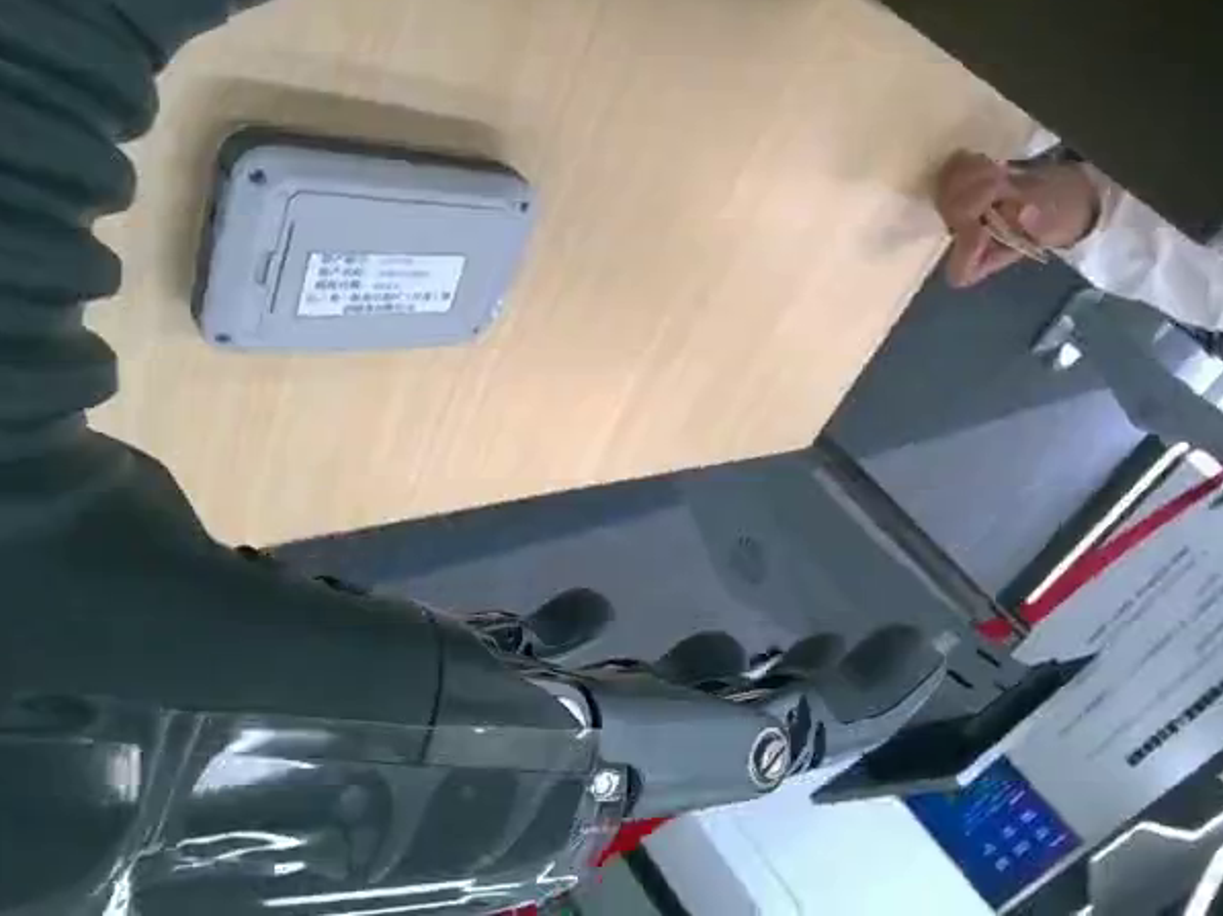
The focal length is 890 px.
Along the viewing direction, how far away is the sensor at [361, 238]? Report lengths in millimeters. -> It's roughly 334mm from the lens.
